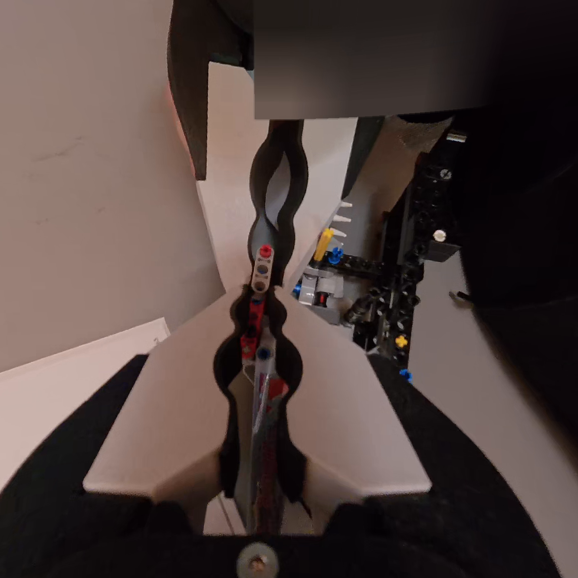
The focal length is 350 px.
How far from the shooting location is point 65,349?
0.164 metres

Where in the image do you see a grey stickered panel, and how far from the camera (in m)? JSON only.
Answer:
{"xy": [265, 428], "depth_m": 0.131}

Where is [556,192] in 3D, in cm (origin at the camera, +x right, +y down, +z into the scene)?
(15.1, -5.2, 22.2)

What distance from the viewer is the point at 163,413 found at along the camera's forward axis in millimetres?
74

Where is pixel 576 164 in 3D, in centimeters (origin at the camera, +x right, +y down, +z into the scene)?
(15.4, -6.5, 21.3)

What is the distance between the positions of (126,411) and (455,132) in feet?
0.552

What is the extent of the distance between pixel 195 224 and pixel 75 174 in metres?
0.073

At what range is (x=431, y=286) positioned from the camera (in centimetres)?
24.0

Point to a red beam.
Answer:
(252, 315)

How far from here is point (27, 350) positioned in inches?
6.26

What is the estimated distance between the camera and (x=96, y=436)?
0.067m

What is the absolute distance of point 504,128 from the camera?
24.0 cm

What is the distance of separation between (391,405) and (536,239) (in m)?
0.198

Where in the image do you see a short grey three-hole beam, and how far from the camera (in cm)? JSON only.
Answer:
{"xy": [262, 268], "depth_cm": 15.3}

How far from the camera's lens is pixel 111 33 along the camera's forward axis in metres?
0.241

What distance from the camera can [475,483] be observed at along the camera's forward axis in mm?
65
